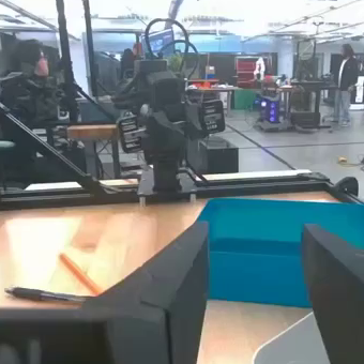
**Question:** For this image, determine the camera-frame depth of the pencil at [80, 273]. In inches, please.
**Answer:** roughly 19.7 in

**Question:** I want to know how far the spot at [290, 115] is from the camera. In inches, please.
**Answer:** roughly 197.3 in

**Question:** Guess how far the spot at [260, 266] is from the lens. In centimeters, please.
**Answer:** roughly 38.6 cm

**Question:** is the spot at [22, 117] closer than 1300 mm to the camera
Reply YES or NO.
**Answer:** NO

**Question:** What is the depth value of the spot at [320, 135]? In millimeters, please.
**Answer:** roughly 5004 mm

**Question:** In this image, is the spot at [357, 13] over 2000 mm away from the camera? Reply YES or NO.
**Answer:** YES

